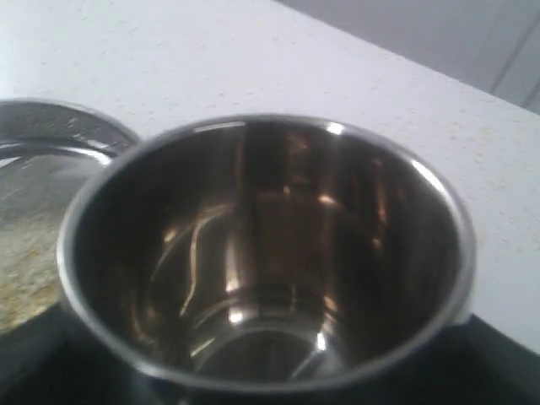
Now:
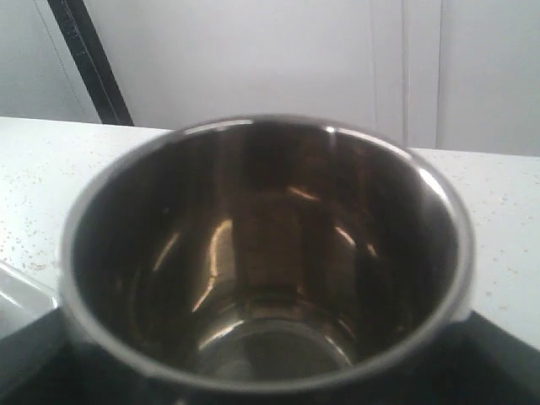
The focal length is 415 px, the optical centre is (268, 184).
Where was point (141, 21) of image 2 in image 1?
out of view
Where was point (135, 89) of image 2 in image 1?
out of view
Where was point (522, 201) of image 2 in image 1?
out of view
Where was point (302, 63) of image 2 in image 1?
out of view
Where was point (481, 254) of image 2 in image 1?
out of view
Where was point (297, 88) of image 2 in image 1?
out of view
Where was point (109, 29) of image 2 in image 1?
out of view
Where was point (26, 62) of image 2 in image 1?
out of view
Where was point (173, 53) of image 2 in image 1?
out of view
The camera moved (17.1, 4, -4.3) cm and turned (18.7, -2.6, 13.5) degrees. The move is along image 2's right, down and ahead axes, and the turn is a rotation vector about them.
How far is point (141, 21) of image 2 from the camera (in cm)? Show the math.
Same point in image 1: out of view, so can't triangulate
Depth by eye ≈ 105.0 cm
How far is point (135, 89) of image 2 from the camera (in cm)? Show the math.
Same point in image 1: out of view, so can't triangulate
Depth by eye ≈ 119.3 cm
